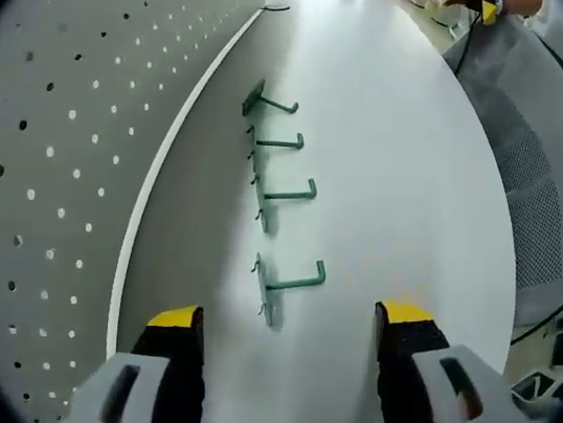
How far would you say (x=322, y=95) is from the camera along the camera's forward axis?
0.646 ft

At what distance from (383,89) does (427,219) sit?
0.500 feet

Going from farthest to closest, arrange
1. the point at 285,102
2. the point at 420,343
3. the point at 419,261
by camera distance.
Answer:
the point at 285,102, the point at 419,261, the point at 420,343

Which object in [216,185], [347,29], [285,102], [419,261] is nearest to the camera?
[419,261]

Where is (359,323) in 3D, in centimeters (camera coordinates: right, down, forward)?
(5.0, 7.2, 12.4)

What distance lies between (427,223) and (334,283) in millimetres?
87

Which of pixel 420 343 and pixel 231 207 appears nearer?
pixel 420 343

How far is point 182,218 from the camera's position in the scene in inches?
6.18

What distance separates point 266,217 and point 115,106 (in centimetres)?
13.8

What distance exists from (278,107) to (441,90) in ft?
0.730

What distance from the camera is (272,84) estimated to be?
208mm

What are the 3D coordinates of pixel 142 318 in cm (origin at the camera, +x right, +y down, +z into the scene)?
(-10.5, 8.2, 12.9)

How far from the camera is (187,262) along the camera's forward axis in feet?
0.474

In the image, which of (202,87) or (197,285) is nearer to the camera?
(197,285)

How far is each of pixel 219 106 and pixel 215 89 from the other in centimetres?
3.4

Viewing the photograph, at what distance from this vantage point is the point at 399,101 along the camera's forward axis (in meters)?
0.193

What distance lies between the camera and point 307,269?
139 mm

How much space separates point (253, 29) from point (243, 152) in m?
0.273

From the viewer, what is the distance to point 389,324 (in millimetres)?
81

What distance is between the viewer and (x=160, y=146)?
174mm

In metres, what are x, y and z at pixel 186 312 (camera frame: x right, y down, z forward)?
(-0.048, 0.051, 0.096)

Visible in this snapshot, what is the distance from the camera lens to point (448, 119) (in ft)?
0.598

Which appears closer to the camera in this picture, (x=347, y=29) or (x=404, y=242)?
(x=404, y=242)
